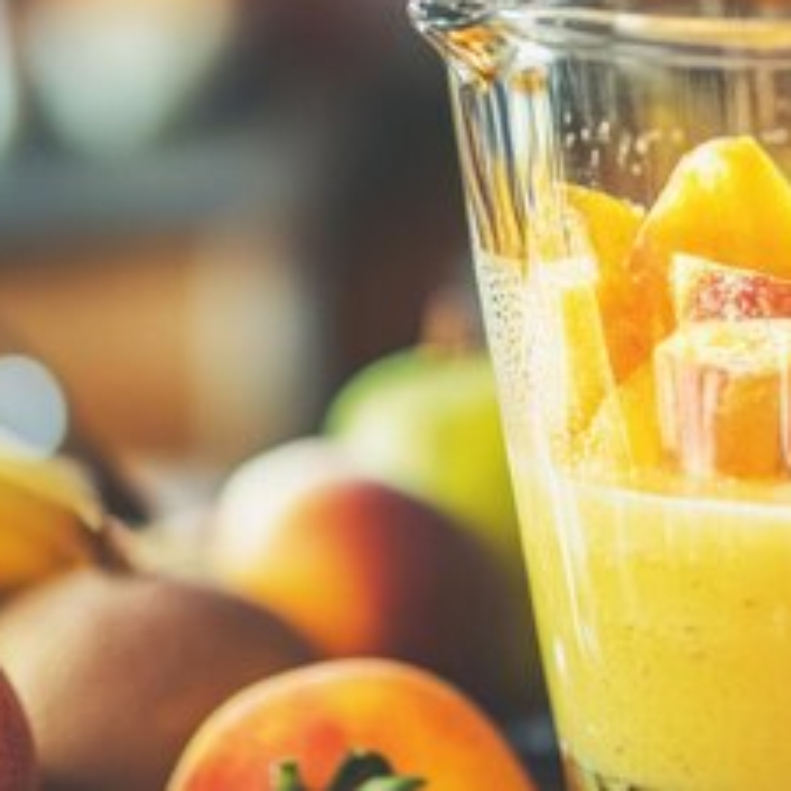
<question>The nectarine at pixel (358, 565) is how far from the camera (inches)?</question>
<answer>It's about 30.6 in away.</answer>
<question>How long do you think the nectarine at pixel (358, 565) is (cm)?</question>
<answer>It measures roughly 6.0 cm.</answer>
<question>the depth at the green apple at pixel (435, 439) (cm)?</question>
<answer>Its depth is about 84.1 cm.</answer>
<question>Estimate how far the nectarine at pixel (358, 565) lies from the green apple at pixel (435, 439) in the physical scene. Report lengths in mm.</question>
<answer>About 68 mm, straight-line.</answer>
